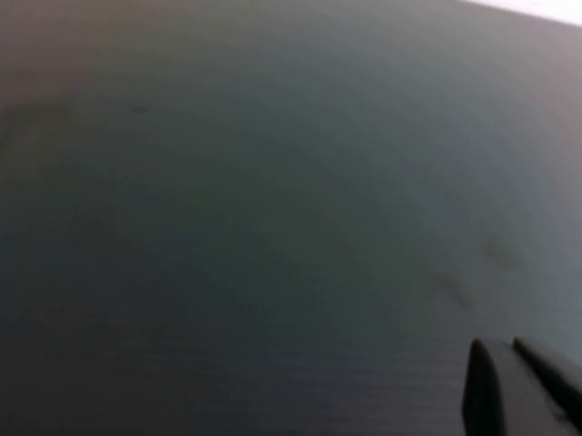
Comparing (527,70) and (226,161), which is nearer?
(226,161)

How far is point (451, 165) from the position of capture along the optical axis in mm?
246

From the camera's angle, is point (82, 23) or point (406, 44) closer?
point (82, 23)

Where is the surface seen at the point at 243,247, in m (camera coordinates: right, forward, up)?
(-0.013, 0.175, -0.007)

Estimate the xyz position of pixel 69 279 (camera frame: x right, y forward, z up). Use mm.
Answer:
(-58, 150, -15)

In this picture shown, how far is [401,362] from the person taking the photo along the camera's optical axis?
6.13 inches

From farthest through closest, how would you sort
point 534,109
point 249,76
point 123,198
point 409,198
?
1. point 534,109
2. point 249,76
3. point 409,198
4. point 123,198

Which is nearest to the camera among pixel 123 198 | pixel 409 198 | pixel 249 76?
pixel 123 198

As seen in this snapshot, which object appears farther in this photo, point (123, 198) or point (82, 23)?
point (82, 23)

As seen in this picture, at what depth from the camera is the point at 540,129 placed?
0.975ft

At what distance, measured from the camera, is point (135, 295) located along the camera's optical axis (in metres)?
0.15

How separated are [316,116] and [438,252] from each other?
0.09m

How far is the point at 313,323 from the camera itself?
159 mm

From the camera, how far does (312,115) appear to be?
0.25m

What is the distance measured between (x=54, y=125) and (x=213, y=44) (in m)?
0.11

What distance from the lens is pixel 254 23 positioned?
316 millimetres

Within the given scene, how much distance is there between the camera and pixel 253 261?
172 mm

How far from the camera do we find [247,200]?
0.636 ft

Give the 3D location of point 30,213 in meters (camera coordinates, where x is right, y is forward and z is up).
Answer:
(-0.075, 0.165, 0.003)

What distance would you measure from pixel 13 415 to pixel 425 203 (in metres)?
0.16

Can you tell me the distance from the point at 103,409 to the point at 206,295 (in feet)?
0.14

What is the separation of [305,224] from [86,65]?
12.3 centimetres

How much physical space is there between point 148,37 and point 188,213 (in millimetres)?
131
